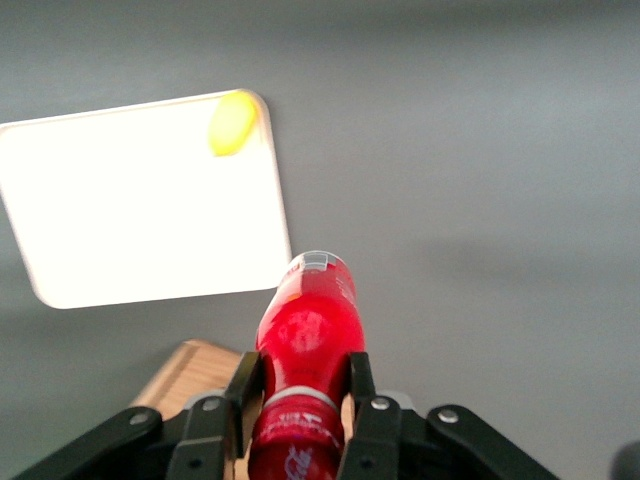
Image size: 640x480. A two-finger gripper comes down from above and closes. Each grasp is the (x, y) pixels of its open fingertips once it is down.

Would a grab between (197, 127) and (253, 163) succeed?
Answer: Yes

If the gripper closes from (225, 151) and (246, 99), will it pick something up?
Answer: No

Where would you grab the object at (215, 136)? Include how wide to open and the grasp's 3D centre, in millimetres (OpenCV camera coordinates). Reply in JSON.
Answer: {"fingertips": [[211, 110], [259, 141]], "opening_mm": 68, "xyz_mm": [-109, -141, 473]}

